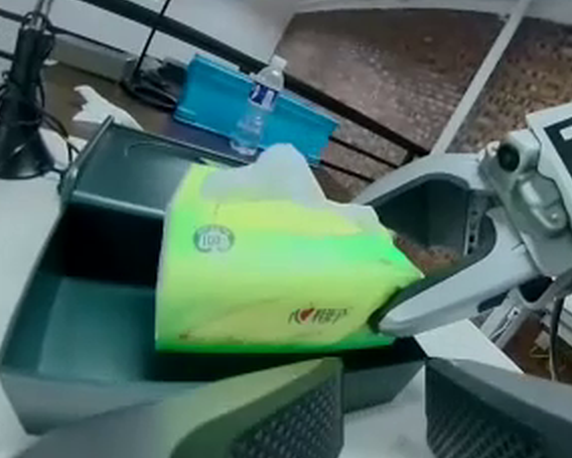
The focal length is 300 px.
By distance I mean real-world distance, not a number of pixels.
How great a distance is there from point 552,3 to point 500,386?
293.5cm

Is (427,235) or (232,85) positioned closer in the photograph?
(427,235)

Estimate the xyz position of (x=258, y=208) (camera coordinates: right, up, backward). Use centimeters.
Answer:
(-1.3, 0.9, -14.5)

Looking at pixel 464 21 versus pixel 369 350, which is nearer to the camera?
pixel 369 350

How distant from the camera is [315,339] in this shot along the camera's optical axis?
155 mm

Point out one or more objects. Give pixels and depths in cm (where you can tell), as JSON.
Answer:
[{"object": "tissue pack", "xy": [278, 261], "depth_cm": 12.9}, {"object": "container", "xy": [69, 329]}]

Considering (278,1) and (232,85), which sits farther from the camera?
(278,1)

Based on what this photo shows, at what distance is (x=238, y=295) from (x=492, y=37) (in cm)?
288.3

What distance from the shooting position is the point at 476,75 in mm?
1894

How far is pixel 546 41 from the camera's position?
4.664 feet

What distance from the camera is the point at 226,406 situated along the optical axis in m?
0.084

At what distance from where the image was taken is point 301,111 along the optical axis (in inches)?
30.28

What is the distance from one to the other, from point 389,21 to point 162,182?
3871 mm

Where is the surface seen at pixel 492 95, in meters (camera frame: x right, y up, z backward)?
(1.498, 1.028, -1.794)

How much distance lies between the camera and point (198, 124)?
737mm

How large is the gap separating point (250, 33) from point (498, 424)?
5.904 meters

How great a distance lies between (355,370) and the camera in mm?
167

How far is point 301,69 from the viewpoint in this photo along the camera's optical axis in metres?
4.564
